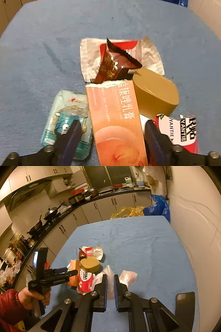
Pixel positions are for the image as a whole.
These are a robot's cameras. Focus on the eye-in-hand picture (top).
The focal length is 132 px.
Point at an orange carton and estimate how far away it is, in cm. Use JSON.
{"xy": [118, 134], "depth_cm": 11.5}
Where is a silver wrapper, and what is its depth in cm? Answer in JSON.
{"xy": [88, 57], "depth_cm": 19.7}
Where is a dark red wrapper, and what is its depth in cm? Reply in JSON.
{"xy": [114, 65], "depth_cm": 15.0}
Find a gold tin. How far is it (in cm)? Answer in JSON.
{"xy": [155, 93], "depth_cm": 13.5}
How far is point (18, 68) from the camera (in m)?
0.189
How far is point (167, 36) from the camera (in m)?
0.285
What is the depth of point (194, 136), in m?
0.114
